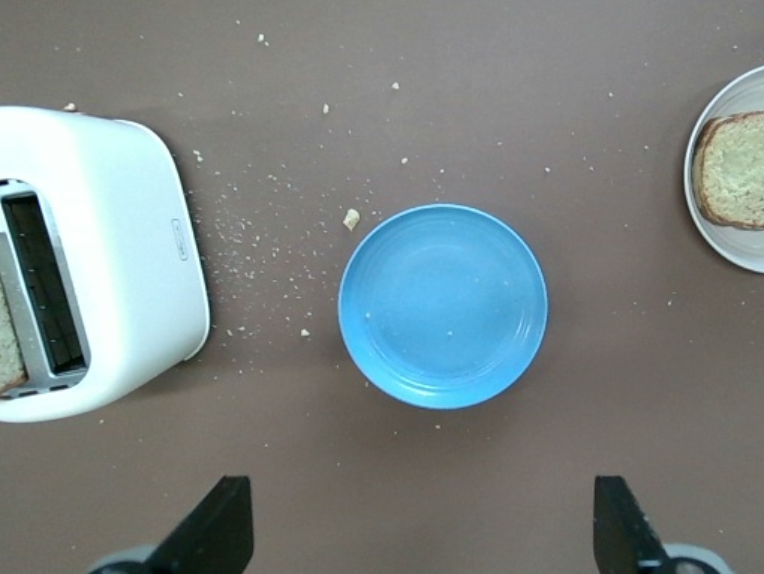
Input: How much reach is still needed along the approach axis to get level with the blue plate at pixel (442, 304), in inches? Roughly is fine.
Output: 16 in
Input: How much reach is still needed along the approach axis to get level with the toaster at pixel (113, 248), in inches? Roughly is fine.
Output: 10 in
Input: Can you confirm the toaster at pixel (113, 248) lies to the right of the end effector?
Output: no
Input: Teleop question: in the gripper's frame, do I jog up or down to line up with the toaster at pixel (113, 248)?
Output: up
